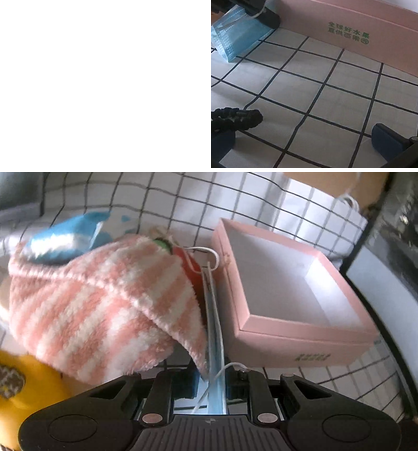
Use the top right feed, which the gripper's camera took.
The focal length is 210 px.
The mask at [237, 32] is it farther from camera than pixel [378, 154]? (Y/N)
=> Y
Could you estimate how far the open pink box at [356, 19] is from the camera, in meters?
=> 0.209 m
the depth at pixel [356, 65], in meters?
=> 0.219 m
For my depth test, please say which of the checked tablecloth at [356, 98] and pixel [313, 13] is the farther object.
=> pixel [313, 13]
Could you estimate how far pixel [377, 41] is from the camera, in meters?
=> 0.211 m
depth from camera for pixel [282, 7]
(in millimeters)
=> 246 mm
